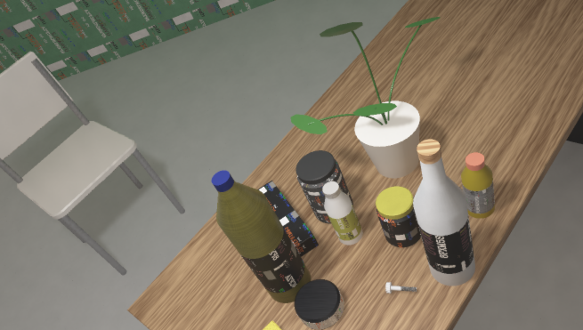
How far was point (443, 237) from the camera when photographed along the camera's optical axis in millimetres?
745

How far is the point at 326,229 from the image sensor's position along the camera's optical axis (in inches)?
40.06

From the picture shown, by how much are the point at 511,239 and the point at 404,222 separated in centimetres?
104.0

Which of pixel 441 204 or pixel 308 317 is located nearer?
pixel 441 204

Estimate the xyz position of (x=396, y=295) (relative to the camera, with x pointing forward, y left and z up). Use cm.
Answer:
(86.6, -18.3, -22.8)

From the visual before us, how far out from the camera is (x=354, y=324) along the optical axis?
85.5 centimetres

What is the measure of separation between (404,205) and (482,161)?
0.147m

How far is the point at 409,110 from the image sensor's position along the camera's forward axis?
1.001 metres

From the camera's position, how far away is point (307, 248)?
985mm

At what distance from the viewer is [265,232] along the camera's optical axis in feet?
2.608

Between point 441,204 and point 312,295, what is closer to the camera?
point 441,204

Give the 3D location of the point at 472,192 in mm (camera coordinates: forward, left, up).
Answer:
(869, -314, -48)

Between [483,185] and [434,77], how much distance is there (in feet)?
1.461

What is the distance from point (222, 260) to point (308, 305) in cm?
25.6

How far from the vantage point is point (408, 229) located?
34.83 inches

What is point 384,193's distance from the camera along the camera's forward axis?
896mm

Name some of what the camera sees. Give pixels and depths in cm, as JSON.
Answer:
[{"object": "jar", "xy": [317, 177], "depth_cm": 92.8}, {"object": "bottle", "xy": [443, 220], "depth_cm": 71.7}, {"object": "box", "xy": [289, 220], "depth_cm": 101.7}]
